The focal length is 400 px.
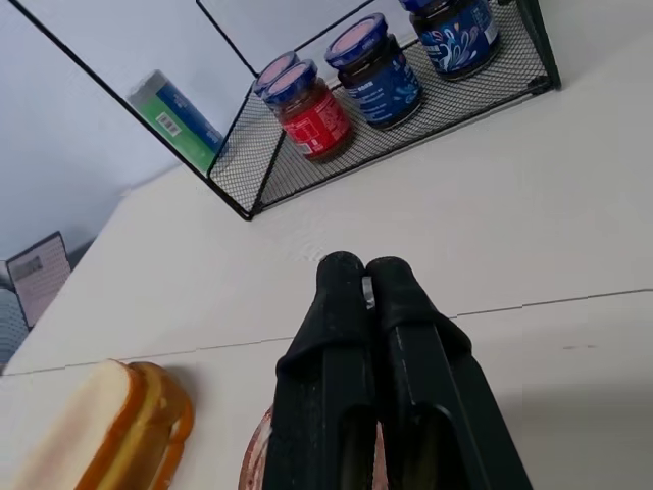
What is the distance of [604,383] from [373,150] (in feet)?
0.80

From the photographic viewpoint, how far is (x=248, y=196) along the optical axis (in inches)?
17.18

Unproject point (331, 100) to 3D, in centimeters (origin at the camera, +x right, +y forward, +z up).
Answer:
(0.8, 36.0, 13.0)

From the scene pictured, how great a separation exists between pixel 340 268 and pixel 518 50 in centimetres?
31.3

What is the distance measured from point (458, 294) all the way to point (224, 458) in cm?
16.7

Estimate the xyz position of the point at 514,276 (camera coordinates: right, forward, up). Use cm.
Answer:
(9.7, 20.1, -1.5)

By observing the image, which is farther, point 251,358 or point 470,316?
point 251,358

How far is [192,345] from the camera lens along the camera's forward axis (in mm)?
334

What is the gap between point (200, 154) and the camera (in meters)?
0.52

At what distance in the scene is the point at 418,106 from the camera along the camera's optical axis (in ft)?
1.15

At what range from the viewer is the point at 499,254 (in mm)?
214

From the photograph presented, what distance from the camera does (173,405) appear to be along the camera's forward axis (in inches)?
10.56

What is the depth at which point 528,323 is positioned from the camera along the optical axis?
0.18 meters

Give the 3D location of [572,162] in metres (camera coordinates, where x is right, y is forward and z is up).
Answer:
(0.140, 0.223, 0.047)

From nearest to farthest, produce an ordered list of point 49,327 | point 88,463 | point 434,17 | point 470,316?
1. point 470,316
2. point 88,463
3. point 434,17
4. point 49,327

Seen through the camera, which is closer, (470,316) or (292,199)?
(470,316)

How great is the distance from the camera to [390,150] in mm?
327

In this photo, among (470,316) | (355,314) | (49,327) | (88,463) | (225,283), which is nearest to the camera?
(355,314)

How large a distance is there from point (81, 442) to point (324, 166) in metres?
0.28

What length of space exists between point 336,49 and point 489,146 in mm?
151

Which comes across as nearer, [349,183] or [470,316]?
[470,316]

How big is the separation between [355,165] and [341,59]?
84mm

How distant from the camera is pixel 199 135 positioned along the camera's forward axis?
0.51m
